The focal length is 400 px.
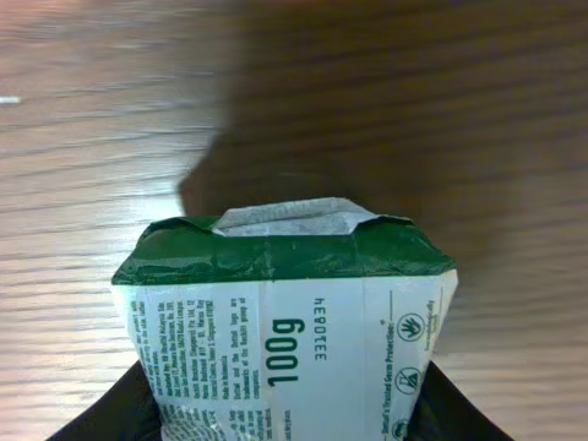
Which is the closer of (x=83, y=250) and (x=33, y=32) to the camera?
(x=33, y=32)

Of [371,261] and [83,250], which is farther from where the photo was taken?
[83,250]

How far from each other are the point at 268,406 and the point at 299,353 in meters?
0.012

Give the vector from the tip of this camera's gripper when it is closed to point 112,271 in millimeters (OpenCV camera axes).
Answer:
(-42, -22, 0)

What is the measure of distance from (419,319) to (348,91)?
0.042 metres

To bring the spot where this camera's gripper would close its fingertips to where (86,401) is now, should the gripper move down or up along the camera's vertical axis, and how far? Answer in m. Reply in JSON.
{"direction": "down", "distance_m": 0.019}

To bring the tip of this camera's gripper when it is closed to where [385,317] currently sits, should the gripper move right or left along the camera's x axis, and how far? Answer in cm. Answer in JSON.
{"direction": "right", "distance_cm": 1.6}

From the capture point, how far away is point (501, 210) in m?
0.081

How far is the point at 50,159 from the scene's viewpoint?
84 mm

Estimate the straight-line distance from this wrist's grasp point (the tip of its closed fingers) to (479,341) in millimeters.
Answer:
47

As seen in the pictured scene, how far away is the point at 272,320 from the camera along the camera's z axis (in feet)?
0.213

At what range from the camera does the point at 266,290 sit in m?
0.063

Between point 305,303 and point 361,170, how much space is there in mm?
31

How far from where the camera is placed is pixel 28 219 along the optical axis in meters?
0.091

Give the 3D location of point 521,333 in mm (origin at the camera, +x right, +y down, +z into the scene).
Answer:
(53, 27, 94)

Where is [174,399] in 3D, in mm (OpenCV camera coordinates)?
(-21, 32, 69)

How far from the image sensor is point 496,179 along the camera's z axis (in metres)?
0.079

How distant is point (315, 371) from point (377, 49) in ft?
0.189

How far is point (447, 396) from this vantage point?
0.213ft

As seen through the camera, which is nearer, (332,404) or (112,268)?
(332,404)

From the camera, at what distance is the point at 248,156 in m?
0.081

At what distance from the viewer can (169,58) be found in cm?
7.3

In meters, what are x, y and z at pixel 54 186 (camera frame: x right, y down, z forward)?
(-0.053, -0.007, 0.087)

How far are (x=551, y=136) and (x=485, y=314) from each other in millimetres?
42

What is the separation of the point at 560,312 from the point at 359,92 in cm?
6.8
